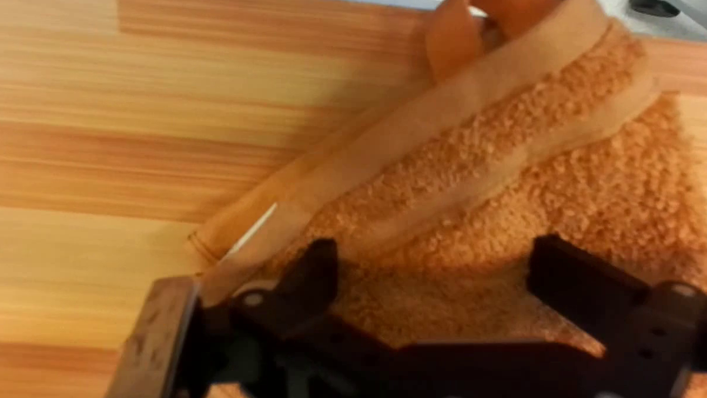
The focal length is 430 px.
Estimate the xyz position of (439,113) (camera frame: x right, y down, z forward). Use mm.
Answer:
(26, -26, 129)

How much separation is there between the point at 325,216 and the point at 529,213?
6.6 cm

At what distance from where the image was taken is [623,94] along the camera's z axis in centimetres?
12.6

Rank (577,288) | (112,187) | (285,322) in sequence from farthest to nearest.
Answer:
(112,187)
(577,288)
(285,322)

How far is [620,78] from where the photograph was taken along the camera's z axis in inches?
4.92

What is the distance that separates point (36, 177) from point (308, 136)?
3.82 inches

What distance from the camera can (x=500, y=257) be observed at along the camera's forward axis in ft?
0.459

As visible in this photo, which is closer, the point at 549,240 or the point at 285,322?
the point at 285,322

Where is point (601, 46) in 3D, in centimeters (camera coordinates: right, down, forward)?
(7.3, -4.5, 12.5)

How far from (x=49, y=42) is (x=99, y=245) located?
0.227 ft

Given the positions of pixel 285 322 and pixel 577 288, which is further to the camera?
pixel 577 288

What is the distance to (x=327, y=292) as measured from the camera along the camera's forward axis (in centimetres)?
13.3

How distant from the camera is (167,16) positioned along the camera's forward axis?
13.2cm

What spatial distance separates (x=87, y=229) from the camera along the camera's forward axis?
157mm

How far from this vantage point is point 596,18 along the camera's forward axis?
12.4 centimetres

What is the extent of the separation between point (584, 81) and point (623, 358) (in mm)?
81

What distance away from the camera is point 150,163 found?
148mm

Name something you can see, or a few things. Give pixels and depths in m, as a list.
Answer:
- wood tabletop (61, 162): 0.150 m
- orange towel (513, 202): 0.137 m
